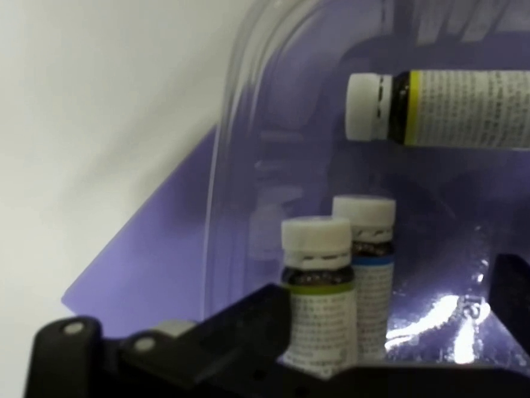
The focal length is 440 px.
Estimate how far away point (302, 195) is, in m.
0.17
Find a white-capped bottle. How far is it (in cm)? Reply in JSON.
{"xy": [317, 274], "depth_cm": 13.9}
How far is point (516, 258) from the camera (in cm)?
14.9
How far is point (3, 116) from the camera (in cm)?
16.8
